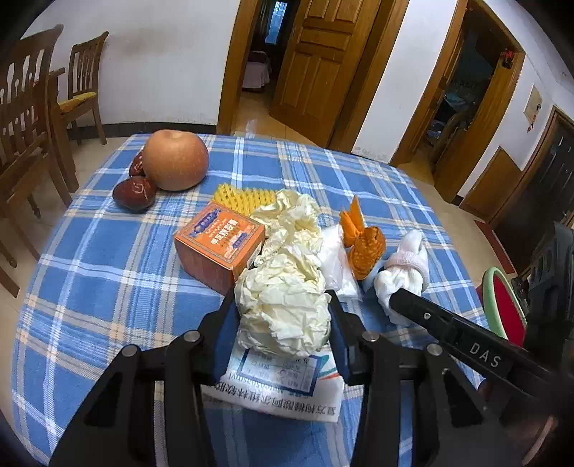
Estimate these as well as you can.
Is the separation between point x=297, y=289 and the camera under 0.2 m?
Yes.

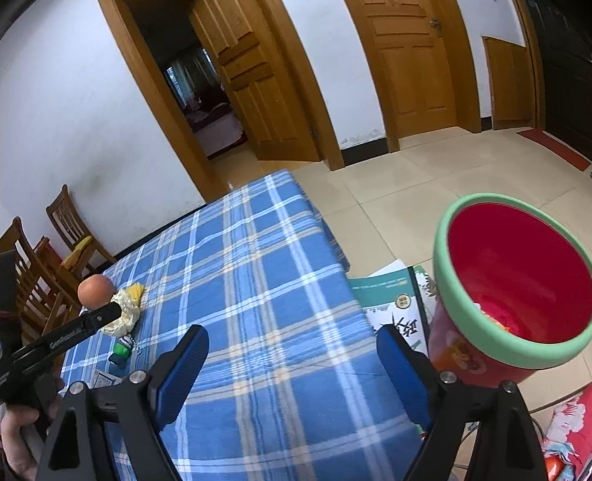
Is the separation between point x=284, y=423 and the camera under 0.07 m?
No.

